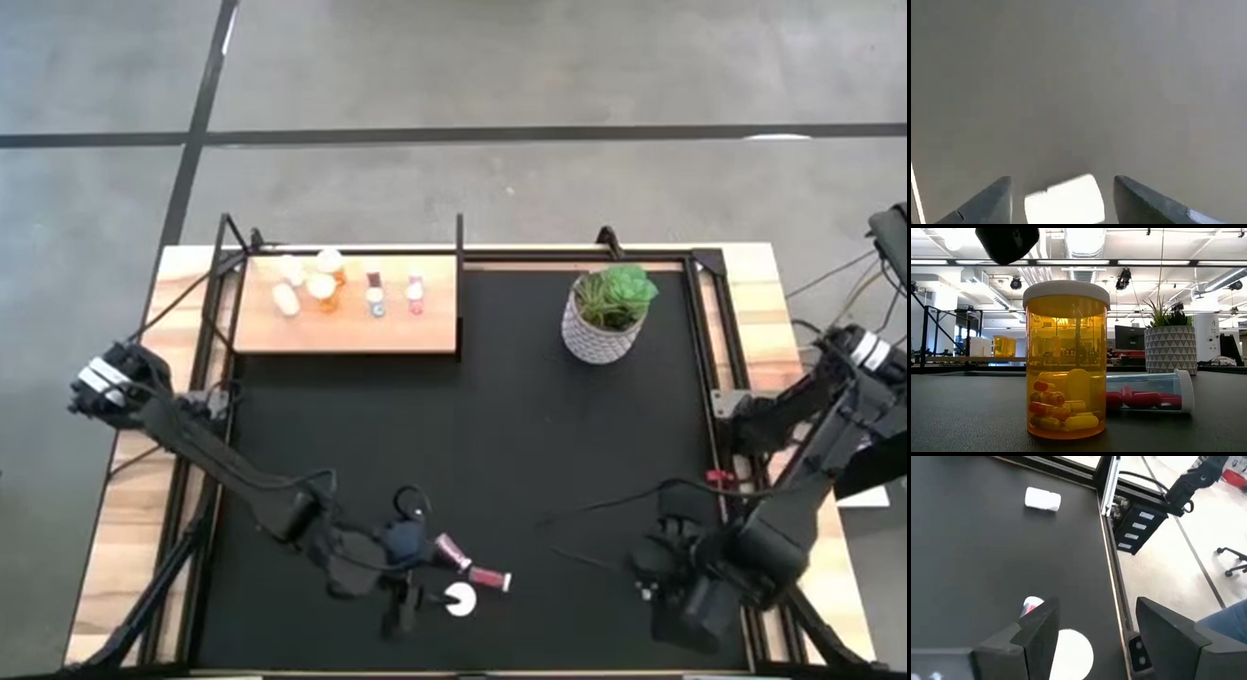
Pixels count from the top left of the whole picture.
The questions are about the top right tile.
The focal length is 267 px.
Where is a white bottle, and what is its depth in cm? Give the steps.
Position in the image: (1065, 207)
Endpoints: (1027, 219), (1101, 195)
Apparent span = √((1101 − 1027)² + (219 − 195)²) = 78 px
True span ≈ 6.6 cm
Depth = focal length × true span / apparent span = 267 × 6.6 / 78 = 22.6 cm
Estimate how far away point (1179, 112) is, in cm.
23.5
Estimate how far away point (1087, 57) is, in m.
0.234
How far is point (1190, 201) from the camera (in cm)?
23.9
